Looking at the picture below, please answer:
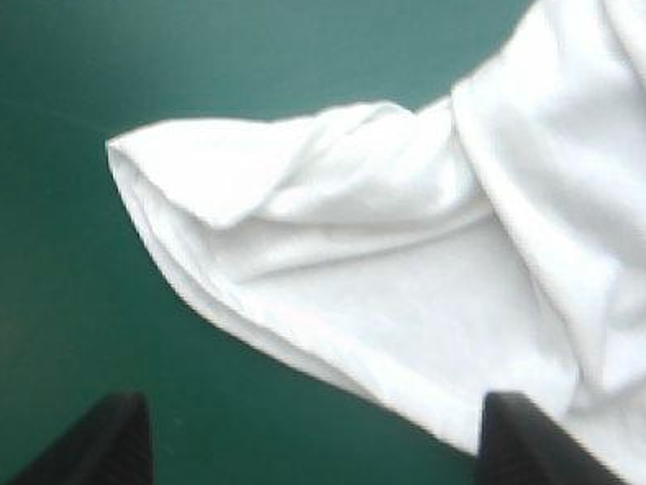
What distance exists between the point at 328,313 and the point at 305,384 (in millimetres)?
34

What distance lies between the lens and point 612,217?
333 millimetres

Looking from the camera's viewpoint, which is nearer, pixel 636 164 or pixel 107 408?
pixel 107 408

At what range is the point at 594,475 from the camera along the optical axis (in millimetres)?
92

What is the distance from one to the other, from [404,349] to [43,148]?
209 millimetres

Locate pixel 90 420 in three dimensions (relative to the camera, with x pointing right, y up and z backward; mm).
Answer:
(-30, -23, -105)

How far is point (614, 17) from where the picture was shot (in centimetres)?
34.9

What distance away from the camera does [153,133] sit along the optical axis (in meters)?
0.379

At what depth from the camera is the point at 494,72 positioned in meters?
0.352

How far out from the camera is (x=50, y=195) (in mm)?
402

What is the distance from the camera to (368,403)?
1.148 feet

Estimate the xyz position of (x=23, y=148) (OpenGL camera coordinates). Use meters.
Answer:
(-0.152, 0.048, -0.410)

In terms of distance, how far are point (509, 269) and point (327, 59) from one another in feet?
0.431

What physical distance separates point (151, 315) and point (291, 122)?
111 mm

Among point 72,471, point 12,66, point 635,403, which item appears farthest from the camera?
point 12,66

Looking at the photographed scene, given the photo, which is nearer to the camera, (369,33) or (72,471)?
(72,471)

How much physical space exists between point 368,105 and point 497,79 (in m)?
0.057

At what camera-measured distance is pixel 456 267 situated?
13.40 inches

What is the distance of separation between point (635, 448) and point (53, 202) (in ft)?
0.938

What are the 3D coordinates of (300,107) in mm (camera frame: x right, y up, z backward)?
(-10, 64, -381)

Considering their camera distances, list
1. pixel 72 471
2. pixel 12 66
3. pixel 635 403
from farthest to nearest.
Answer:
pixel 12 66 > pixel 635 403 > pixel 72 471

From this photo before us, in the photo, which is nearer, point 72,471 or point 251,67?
point 72,471

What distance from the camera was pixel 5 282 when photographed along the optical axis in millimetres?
398
